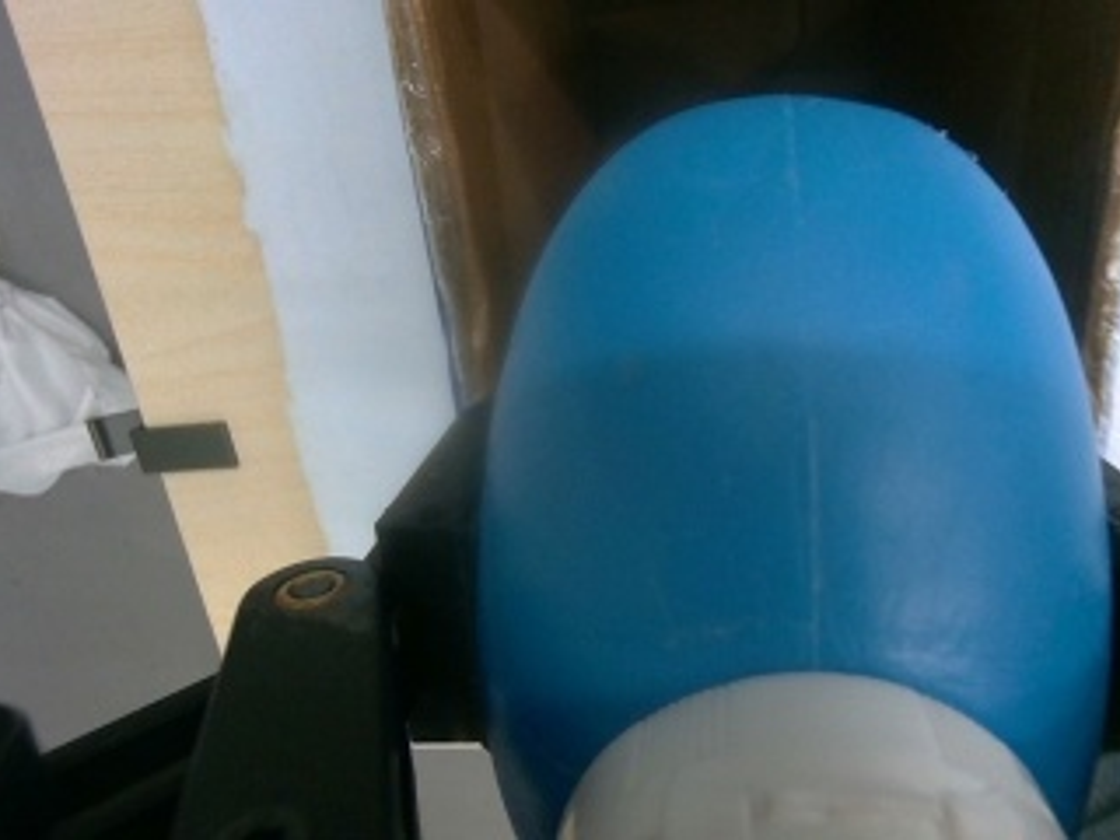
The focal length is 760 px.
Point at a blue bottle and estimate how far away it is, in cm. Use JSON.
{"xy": [792, 435], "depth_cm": 6.5}
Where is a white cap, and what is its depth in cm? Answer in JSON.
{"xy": [803, 771], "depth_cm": 5.1}
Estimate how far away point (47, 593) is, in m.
1.152
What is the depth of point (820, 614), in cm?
6.1
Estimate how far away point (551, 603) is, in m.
0.067
